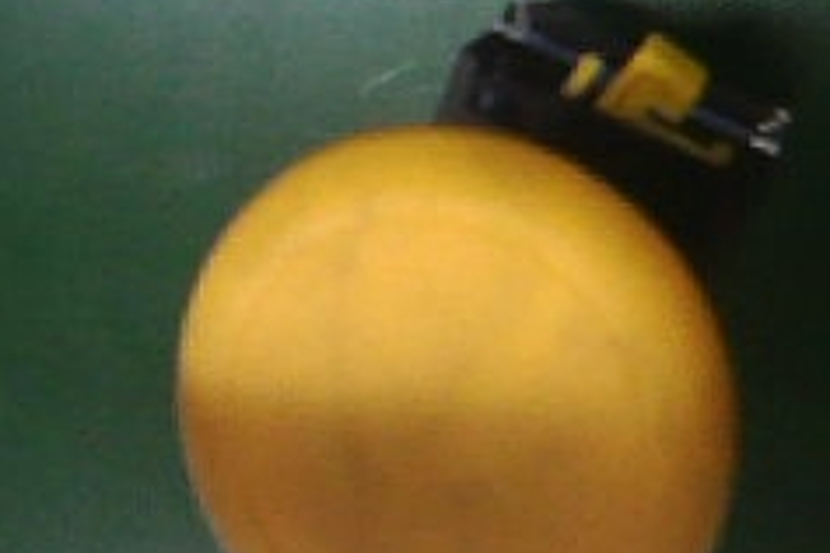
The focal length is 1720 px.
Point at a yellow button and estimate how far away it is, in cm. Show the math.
Location: (457, 383)
Opposite edges: (180, 406), (733, 406)
Span in the image = 733 − 180 = 553 px
Physical span ≈ 3.9 cm
Depth = focal length × physical span ÷ span in the image = 1720 × 3.9 ÷ 553 = 12.1 cm
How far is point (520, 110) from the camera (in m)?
0.156
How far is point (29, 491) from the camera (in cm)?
20.4
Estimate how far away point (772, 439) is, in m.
0.180
